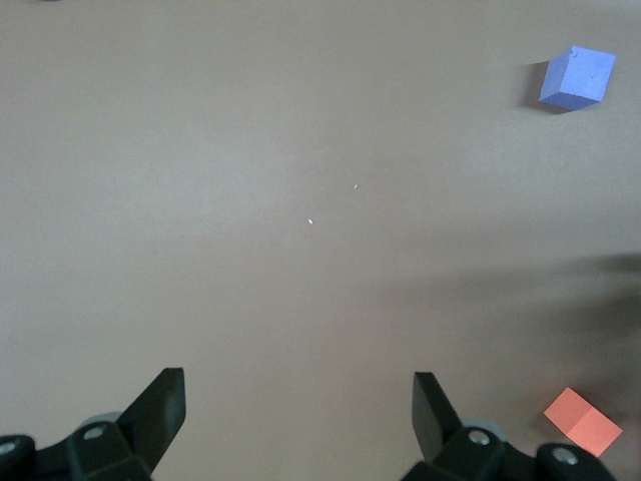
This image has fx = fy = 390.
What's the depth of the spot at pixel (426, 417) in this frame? ~0.130 meters
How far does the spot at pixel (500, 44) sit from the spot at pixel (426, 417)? ~0.619 meters
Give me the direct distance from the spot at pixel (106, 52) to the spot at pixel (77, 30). ~0.054 meters
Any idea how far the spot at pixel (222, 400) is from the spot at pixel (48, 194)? ~0.442 meters
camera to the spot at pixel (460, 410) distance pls ~0.644 meters
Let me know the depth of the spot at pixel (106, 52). ~0.597 meters
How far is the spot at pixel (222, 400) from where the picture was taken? ~0.655 meters
